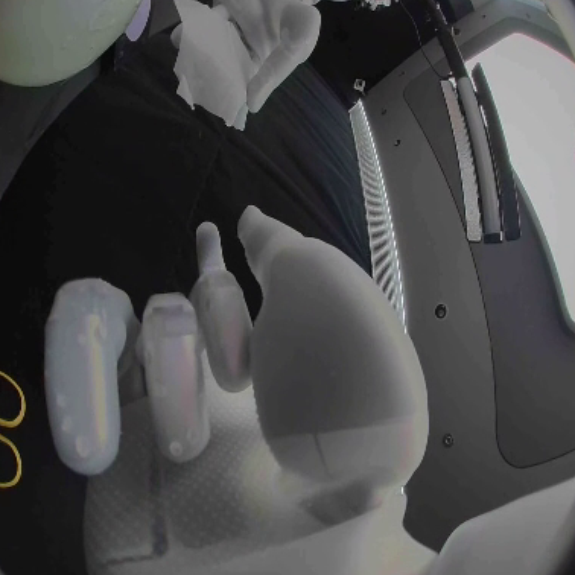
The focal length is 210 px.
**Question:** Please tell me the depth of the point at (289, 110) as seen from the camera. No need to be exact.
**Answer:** 139 centimetres.

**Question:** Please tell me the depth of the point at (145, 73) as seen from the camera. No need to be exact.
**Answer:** 57 centimetres.

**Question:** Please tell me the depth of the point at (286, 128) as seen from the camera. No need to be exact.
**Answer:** 129 centimetres.

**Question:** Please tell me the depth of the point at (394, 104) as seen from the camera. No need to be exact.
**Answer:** 215 centimetres.

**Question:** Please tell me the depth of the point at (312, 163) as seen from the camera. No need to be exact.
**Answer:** 144 centimetres.

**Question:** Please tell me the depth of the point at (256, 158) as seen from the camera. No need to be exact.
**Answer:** 97 centimetres.

